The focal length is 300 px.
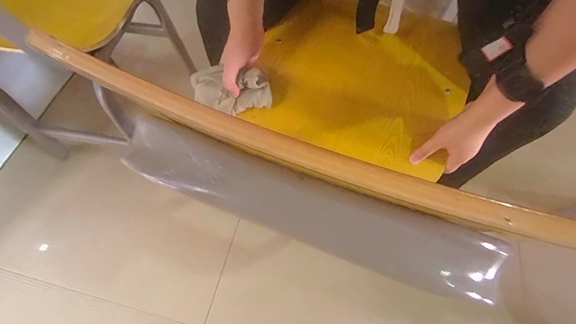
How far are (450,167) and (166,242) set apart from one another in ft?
2.537

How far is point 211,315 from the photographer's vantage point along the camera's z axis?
76.2cm

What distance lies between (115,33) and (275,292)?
74.0 centimetres

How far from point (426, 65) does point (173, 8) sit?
55.66 inches

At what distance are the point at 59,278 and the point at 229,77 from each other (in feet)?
2.451

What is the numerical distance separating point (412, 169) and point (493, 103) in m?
0.149

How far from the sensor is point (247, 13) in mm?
450

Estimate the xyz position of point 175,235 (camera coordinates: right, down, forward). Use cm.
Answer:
(-33.5, 22.0, 89.6)

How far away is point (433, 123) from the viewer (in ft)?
1.635

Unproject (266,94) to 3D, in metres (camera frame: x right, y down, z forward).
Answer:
(-0.036, -0.111, 0.497)

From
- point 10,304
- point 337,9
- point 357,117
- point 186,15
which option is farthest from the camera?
point 186,15

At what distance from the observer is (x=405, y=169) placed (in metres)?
0.484

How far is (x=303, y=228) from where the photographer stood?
0.167m

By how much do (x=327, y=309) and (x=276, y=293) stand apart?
0.470 ft

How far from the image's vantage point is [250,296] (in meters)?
0.808

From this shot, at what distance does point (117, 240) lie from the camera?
87.7 centimetres

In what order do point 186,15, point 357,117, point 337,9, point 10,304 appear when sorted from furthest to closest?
point 186,15, point 10,304, point 337,9, point 357,117

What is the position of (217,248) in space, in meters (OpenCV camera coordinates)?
(-0.200, 0.246, 0.852)

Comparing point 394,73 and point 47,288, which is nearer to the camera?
point 394,73

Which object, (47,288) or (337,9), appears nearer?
(337,9)

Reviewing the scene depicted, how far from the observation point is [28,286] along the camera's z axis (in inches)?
30.34

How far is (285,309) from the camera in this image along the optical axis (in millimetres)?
809

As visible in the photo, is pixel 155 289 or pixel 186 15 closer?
pixel 155 289
